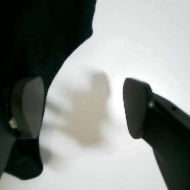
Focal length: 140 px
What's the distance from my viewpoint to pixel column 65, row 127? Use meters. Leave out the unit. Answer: 0.135
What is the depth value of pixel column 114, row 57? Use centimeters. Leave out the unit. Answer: 12.9
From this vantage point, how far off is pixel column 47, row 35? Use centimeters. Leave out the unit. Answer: 10.3
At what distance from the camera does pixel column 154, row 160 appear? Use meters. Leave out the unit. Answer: 0.150
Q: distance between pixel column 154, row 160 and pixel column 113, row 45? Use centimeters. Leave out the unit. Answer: 11.8
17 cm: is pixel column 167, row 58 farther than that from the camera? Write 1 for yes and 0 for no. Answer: 0
